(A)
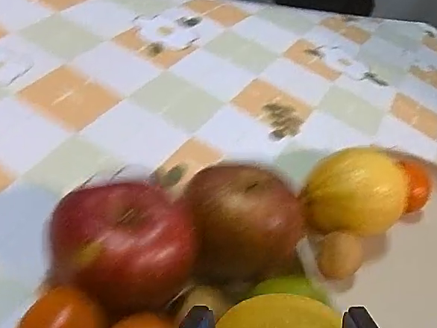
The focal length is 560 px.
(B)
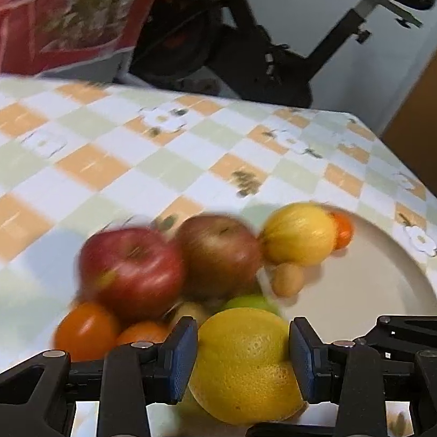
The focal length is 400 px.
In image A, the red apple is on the left.
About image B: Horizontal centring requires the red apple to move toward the right.
